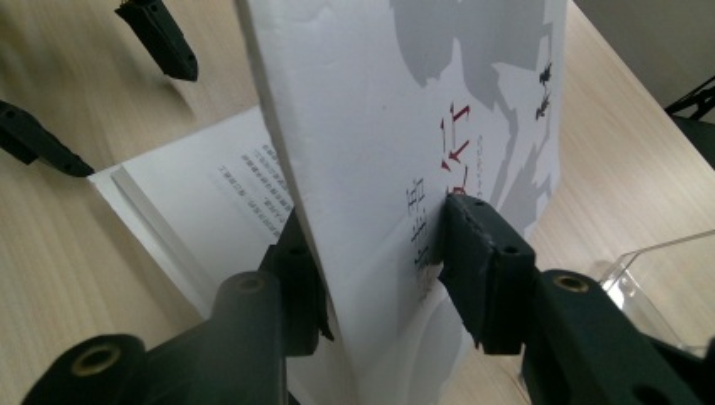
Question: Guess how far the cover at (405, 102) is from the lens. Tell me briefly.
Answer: Depth: 7.8 centimetres.

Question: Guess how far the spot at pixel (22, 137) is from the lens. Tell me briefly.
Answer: Depth: 13.8 centimetres.

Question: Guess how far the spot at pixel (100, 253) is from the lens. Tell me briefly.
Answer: Depth: 16.4 centimetres.

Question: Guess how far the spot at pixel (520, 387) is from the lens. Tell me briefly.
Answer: Depth: 20.9 centimetres.

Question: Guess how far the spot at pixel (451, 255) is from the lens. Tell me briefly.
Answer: Depth: 9.9 centimetres.

